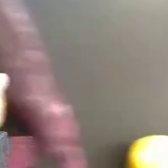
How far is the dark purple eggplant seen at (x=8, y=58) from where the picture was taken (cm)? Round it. About 15 centimeters
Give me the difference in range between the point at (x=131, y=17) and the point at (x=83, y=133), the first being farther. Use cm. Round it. About 6 centimeters
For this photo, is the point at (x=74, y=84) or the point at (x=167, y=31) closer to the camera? The point at (x=74, y=84)
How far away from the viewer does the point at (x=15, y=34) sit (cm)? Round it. About 16 centimeters
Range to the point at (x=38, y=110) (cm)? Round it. About 16 centimeters
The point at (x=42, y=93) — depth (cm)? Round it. About 16 centimeters
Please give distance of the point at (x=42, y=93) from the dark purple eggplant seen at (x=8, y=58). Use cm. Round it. About 3 centimeters
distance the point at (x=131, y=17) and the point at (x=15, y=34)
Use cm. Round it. About 15 centimeters
